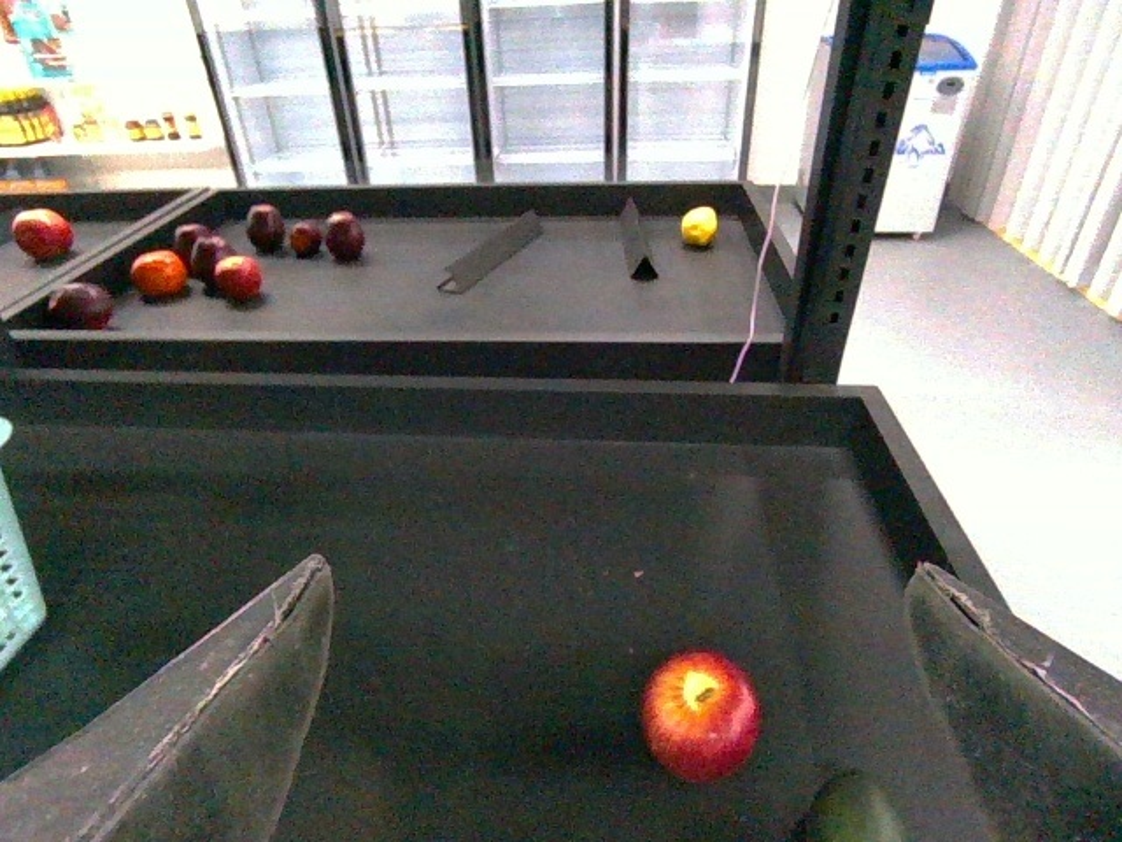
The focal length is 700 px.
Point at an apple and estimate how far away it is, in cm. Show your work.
Pixel: (700, 714)
Opposite edges: (701, 651), (701, 781)
Apparent span = 781 - 651 = 130 px
Real span ~ 8.3 cm
Depth = focal length * real span / apparent span = 700 * 8.3 / 130 = 44.7 cm
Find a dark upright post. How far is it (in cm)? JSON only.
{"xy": [859, 193], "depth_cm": 66.9}
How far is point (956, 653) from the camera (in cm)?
8.9
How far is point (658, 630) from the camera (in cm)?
59.2
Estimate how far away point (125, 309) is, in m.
1.162
